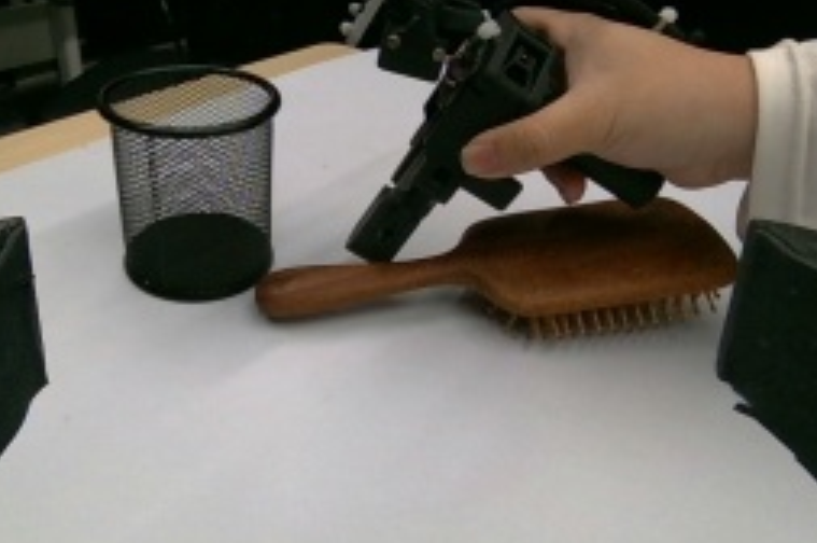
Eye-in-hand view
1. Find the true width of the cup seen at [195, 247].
Around 7.4 centimetres.
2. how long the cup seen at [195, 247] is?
Around 12.7 centimetres.
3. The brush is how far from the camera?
Around 34.8 centimetres.
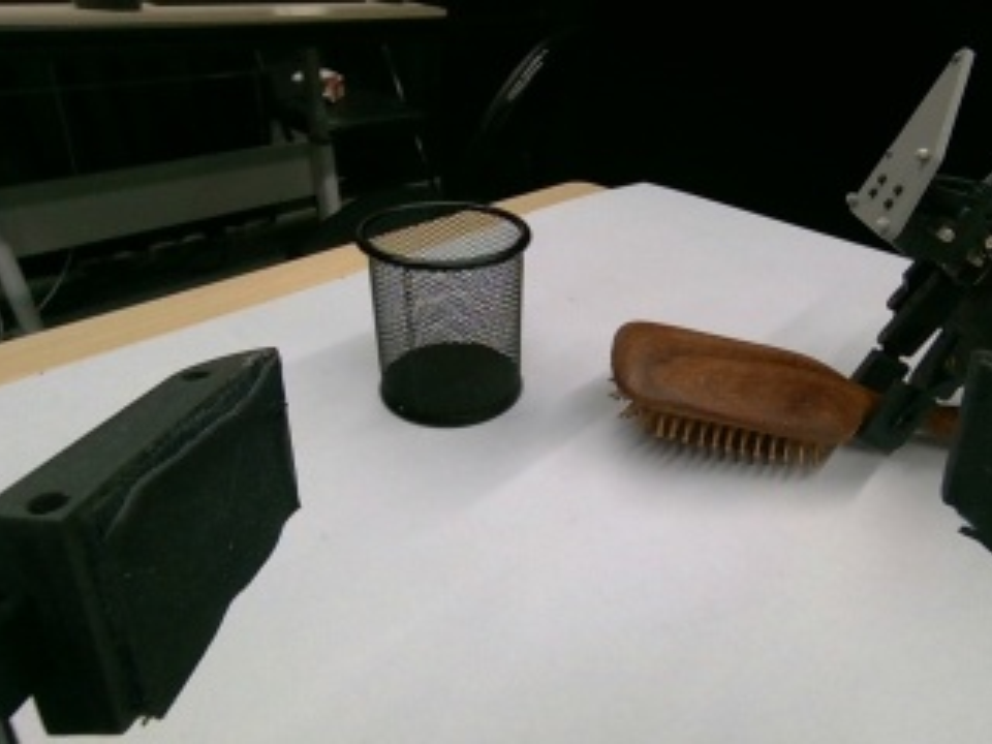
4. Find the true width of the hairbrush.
Around 6.1 centimetres.
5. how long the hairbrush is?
Around 12.6 centimetres.
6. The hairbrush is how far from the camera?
Around 34.0 centimetres.
